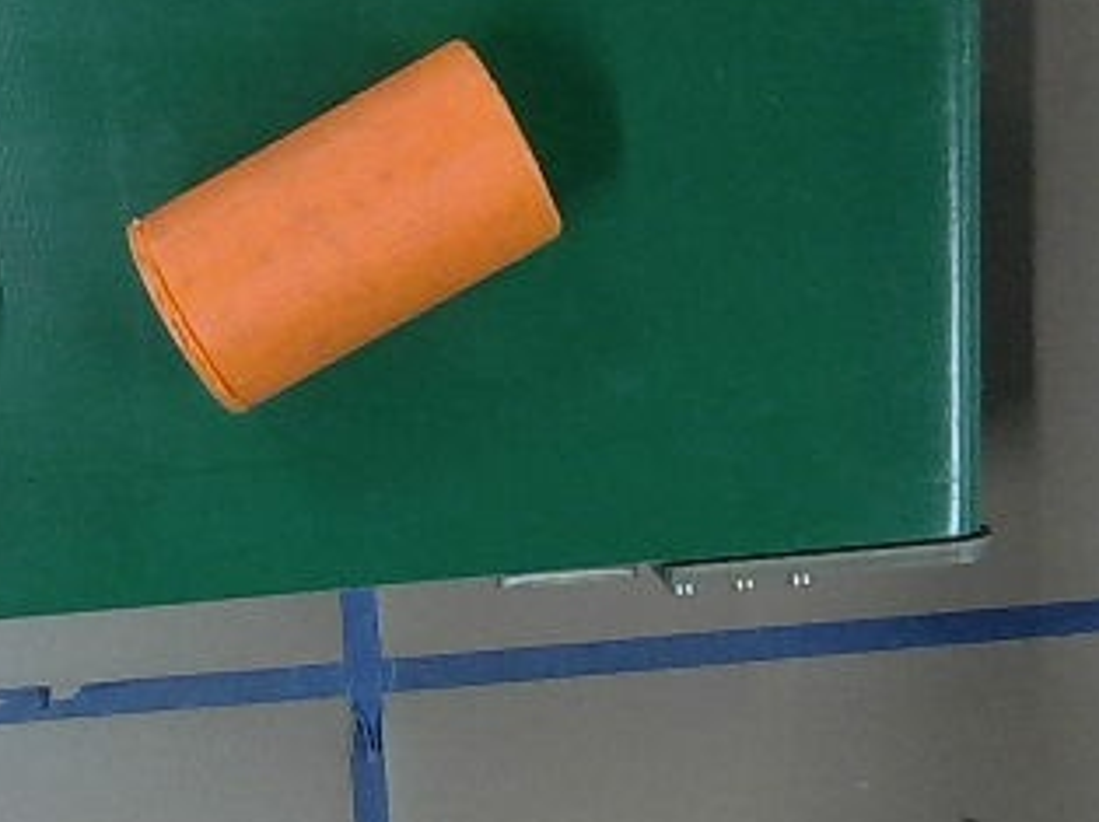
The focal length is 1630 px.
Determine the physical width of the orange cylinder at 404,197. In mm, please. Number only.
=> 44
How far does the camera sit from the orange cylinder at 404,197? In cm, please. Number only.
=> 33.2
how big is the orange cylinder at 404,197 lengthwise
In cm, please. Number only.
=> 8.2
